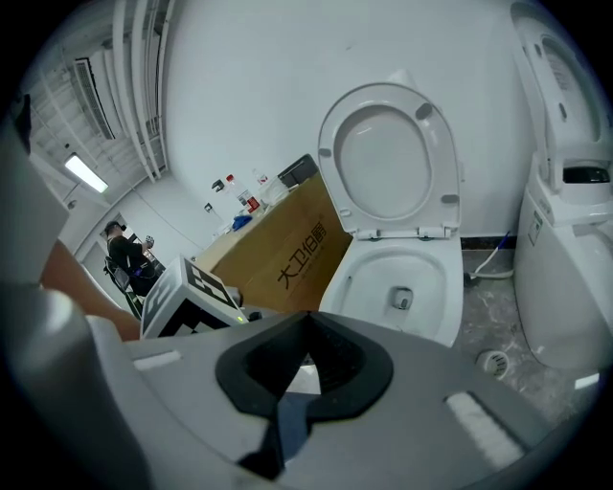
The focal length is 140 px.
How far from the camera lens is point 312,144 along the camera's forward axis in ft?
2.161

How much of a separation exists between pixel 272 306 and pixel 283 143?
0.851 m

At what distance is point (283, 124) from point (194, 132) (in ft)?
4.003

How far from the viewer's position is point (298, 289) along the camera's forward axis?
587 millimetres

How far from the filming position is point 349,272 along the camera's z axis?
1.511 feet

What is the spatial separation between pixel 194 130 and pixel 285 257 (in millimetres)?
1679

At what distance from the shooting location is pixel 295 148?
2.387 ft

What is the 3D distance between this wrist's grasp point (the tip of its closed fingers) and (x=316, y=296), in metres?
0.592

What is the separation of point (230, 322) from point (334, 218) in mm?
732

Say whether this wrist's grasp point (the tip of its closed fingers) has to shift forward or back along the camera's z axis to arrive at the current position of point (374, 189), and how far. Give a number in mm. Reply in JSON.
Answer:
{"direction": "forward", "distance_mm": 267}

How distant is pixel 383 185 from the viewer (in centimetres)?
35.1

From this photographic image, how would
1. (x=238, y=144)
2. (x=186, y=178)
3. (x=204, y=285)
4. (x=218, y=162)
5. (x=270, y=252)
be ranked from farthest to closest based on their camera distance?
(x=186, y=178) > (x=218, y=162) > (x=238, y=144) > (x=270, y=252) > (x=204, y=285)

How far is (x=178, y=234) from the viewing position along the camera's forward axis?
276.0 cm

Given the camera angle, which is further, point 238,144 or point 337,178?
point 238,144

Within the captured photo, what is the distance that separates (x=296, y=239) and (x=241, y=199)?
30.0cm

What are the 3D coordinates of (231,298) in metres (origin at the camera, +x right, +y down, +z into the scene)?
(-0.076, 0.053, 0.123)

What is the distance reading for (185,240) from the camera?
9.425 ft

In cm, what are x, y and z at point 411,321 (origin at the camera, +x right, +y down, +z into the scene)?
(31.7, 24.7, 36.8)

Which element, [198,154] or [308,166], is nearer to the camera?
[308,166]

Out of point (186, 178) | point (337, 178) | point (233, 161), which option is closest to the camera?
point (337, 178)

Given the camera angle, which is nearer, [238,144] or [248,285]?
[248,285]

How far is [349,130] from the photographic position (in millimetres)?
306

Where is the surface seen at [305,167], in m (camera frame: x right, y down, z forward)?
(-0.024, -0.343, 0.608)

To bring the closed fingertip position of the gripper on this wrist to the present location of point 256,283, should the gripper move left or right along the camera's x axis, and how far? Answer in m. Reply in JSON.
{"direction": "left", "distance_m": 0.176}

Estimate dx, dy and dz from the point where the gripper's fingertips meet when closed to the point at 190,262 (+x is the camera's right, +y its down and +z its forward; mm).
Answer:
(-105, -35, 5)

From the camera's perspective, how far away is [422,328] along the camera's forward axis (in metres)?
0.301

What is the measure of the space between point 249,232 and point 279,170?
0.643m
